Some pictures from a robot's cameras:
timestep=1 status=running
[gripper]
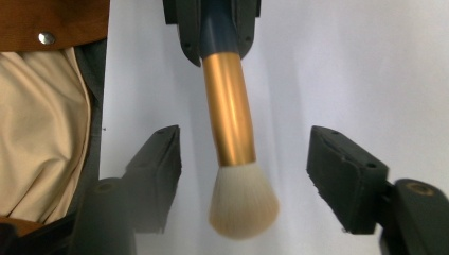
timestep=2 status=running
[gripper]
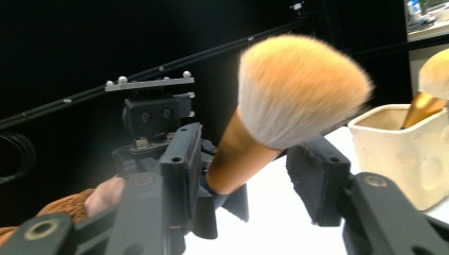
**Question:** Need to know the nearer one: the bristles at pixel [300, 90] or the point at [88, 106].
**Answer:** the bristles at pixel [300, 90]

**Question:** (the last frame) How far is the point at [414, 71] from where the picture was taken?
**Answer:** 129.5 centimeters

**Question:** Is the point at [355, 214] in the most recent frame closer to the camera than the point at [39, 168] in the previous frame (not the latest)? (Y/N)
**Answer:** Y

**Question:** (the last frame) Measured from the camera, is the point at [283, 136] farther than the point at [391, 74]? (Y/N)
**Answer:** N

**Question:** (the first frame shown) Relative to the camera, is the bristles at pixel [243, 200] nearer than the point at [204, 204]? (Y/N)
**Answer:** Y

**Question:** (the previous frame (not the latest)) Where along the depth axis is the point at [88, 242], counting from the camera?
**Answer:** 4.9 centimeters

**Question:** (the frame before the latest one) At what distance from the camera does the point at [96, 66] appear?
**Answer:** 27.5 centimeters

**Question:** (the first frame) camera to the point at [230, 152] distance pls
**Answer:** 9.3 centimeters

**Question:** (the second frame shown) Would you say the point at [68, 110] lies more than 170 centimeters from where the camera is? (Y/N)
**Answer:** N

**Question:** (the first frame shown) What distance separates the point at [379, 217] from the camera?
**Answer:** 6.7 centimeters

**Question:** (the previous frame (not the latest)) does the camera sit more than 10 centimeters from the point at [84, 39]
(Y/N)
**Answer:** Y

